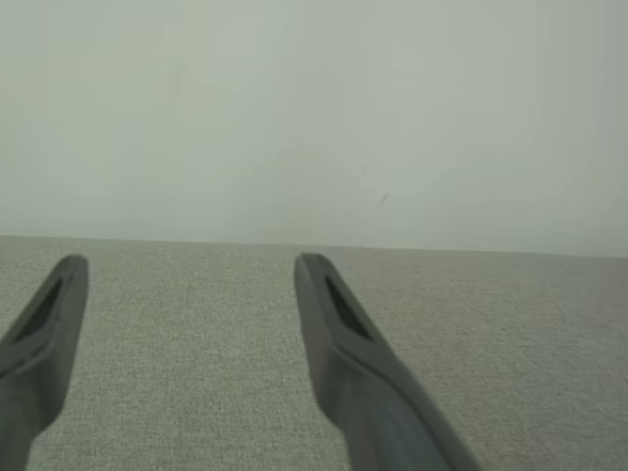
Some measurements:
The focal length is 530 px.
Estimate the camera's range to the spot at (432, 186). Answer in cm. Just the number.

67.0

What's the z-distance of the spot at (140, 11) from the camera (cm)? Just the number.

50.1

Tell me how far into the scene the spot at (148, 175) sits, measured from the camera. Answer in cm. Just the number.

56.5

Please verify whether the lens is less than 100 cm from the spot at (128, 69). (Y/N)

Y

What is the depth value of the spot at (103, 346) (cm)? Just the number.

28.4

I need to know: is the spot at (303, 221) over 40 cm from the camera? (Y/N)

Y

